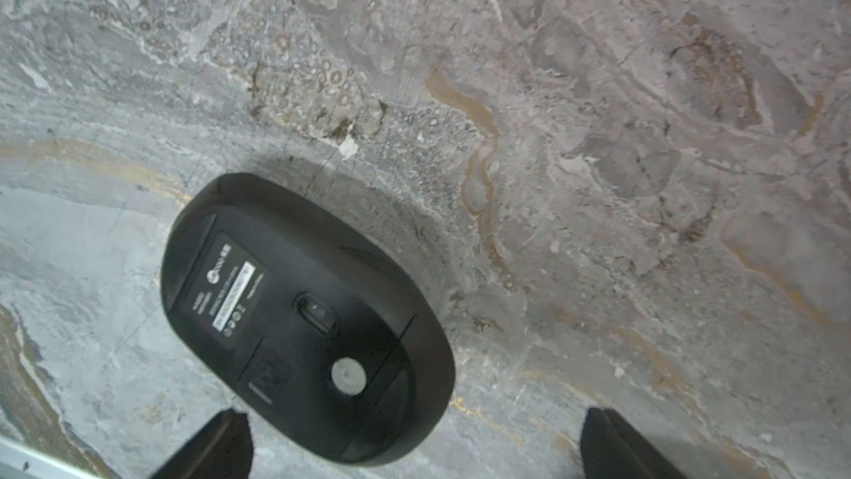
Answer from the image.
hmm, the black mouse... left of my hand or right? Left.
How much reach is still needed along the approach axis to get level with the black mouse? 29mm.
